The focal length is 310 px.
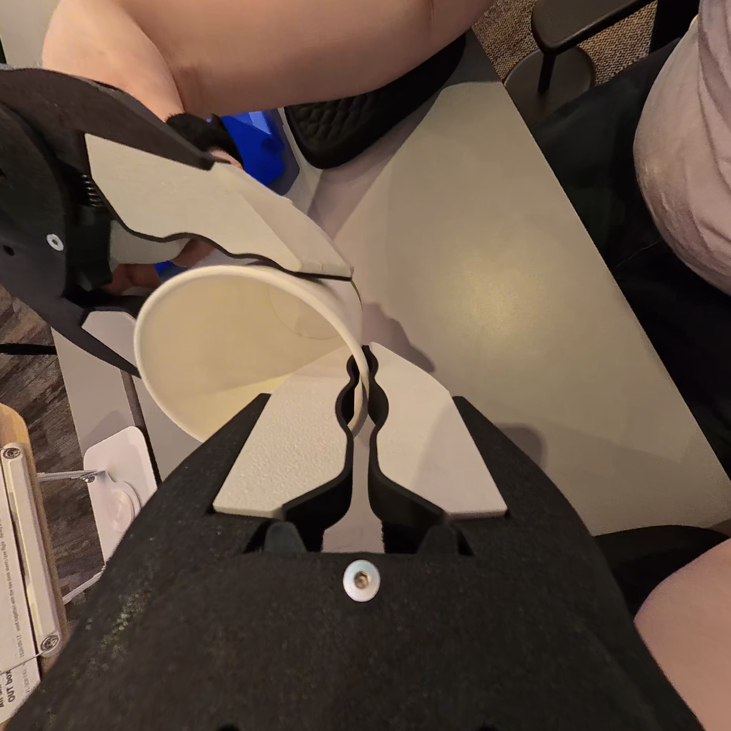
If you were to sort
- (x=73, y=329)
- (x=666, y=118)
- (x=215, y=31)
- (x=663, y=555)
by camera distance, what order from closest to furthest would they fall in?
(x=73, y=329), (x=215, y=31), (x=663, y=555), (x=666, y=118)

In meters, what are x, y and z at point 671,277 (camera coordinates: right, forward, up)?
(0.320, 0.320, 0.092)

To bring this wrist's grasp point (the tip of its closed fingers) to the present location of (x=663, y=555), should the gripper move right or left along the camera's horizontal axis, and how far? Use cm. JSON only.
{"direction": "right", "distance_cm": 20.8}

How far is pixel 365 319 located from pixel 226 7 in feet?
0.739

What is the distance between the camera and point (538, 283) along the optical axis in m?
0.258

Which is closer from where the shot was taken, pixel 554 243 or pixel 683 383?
pixel 554 243

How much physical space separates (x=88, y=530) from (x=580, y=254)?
8.515 ft

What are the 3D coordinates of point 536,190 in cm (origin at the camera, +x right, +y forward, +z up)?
(14.4, 25.8, 14.7)

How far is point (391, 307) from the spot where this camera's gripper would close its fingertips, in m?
0.174

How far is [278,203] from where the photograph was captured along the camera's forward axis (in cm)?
10.6

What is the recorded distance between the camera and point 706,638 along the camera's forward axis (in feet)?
0.657

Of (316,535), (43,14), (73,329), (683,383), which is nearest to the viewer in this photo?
(316,535)

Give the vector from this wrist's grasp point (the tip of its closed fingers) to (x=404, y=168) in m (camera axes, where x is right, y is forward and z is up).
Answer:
(0.040, 0.158, 0.187)

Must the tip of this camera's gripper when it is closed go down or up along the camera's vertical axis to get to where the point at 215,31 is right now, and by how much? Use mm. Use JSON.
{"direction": "up", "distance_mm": 179}

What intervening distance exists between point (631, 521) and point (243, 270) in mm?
314

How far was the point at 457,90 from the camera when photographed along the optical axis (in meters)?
0.283

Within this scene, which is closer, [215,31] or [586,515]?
[215,31]

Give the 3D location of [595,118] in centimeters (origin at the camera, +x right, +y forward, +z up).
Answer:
(26.0, 34.7, 27.9)

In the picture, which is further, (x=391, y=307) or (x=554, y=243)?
(x=391, y=307)

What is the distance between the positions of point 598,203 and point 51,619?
716 mm

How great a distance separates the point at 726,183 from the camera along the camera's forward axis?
0.230 m

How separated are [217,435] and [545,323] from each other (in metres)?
0.264

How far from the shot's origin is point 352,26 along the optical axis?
203mm

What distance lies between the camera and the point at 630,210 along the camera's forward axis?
331 mm

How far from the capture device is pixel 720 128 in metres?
0.223

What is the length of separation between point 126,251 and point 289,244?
8.8 cm

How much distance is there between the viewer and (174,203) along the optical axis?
0.103 metres
